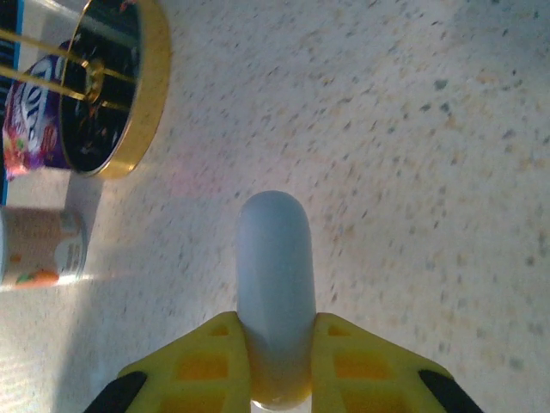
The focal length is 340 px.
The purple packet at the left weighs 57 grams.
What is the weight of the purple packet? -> 57 grams
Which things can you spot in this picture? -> A pale rounded object between yellow gripper fingers, a gold-rimmed round dark item, a purple packet and a small cylindrical container on a speckled surface.
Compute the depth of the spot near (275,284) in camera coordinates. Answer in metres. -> Roughly 0.09 metres.
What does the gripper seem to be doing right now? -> Holding or grasping a pale rounded object
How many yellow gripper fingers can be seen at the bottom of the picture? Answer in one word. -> Two
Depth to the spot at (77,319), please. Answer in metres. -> I'd estimate 0.32 metres.
